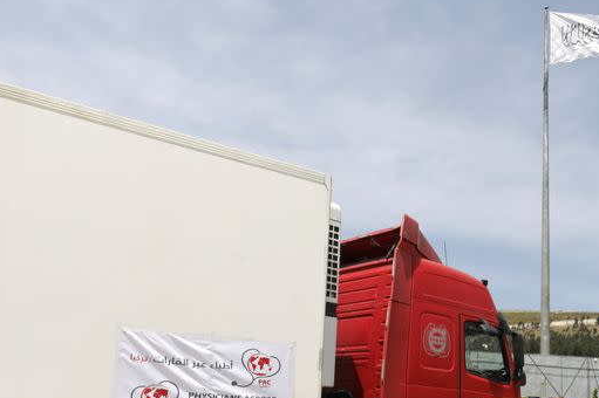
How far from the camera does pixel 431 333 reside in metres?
8.13

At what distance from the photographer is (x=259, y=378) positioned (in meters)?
6.64

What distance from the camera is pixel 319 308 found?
7129 mm

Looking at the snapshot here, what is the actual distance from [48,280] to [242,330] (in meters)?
1.83

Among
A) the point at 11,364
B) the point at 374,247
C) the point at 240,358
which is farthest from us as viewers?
the point at 374,247

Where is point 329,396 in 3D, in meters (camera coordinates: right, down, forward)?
(0.35, 2.27, 8.16)

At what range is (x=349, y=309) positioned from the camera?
335 inches

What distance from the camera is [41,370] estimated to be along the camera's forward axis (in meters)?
5.52

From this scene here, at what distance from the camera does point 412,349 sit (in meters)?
7.92

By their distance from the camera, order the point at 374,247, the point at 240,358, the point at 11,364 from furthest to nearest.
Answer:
the point at 374,247, the point at 240,358, the point at 11,364

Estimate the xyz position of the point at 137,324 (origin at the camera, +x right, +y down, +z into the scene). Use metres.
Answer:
(-1.37, 1.07, 6.05)

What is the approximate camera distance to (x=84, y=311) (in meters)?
5.82

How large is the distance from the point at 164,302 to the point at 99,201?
1.03m

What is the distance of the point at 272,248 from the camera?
694 cm

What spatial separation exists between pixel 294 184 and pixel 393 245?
1723mm

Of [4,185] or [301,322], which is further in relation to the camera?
[301,322]

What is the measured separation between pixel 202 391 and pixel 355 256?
325cm

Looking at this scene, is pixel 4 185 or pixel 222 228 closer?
pixel 4 185

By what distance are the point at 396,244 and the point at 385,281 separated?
45cm

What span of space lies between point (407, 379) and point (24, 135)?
4661 mm

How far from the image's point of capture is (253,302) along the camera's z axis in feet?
22.1

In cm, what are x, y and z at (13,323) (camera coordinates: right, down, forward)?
(-220, 96, 548)

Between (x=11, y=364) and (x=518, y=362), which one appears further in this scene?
(x=518, y=362)
